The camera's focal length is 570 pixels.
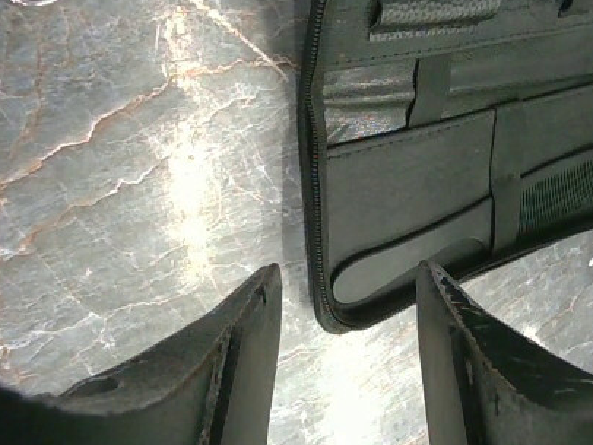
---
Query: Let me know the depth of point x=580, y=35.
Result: ~0.256 m
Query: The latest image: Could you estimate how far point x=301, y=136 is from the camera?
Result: ~0.216 m
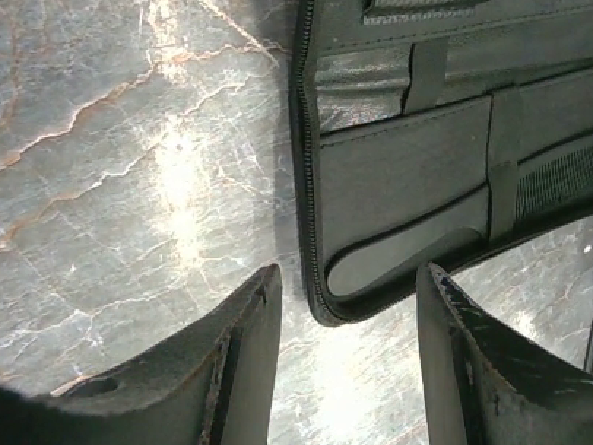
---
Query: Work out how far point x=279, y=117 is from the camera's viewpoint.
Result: ~0.210 m
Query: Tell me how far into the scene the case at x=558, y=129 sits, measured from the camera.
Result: ~0.283 m
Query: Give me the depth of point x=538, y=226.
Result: ~0.305 m
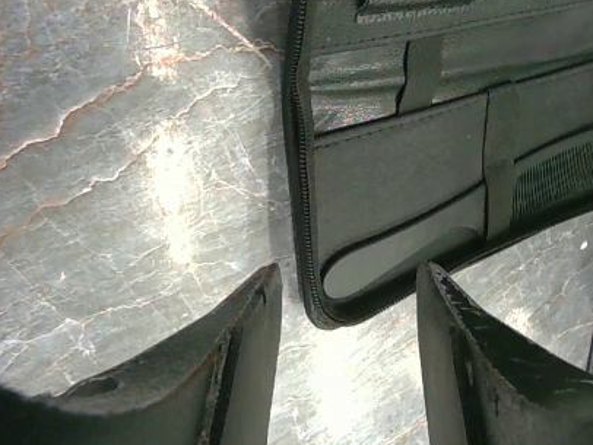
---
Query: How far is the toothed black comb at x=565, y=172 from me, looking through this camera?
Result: ~0.298 m
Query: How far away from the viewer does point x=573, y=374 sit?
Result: ~0.076 m
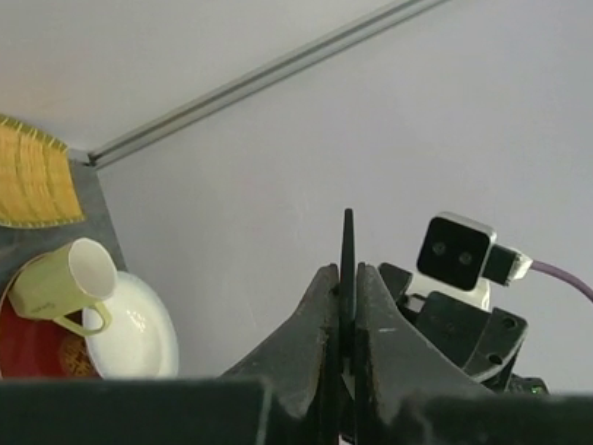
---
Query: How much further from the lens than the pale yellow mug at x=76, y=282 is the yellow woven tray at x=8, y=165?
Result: ~0.122 m
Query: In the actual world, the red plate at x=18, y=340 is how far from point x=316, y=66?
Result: ~0.590 m
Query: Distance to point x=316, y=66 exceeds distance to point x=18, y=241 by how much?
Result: ~0.130 m
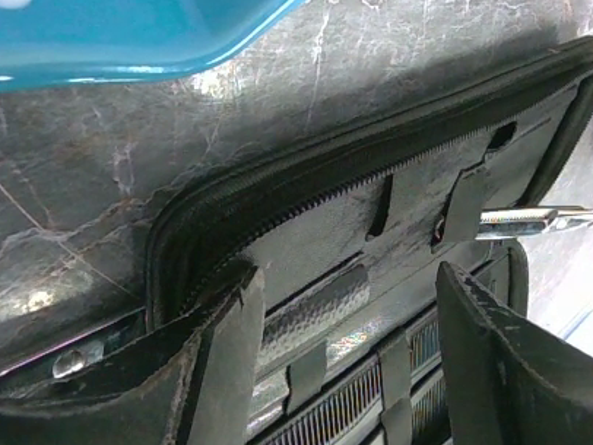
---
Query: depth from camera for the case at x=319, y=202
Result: ~0.146 m
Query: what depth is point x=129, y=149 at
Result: ~0.118 m
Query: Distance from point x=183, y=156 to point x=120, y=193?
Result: ~0.015 m
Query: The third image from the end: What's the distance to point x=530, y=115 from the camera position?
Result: ~0.266 m
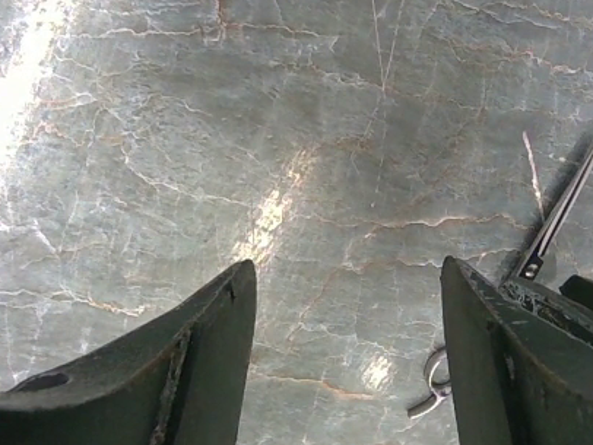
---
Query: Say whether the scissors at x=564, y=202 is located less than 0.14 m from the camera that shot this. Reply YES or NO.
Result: NO
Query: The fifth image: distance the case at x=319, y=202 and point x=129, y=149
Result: ~0.049 m
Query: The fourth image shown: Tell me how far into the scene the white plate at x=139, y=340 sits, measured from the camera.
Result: ~0.932 m
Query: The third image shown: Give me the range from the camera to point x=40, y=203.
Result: ~0.178 m
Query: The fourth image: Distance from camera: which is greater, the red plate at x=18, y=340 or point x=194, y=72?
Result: Point x=194, y=72
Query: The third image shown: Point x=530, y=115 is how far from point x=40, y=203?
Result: ~0.214 m
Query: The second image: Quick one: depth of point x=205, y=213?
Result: ~0.212 m
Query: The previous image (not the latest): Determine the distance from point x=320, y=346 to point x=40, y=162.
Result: ~0.126 m
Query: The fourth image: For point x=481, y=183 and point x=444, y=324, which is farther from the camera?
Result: Point x=481, y=183
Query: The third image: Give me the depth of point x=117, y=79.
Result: ~0.174 m
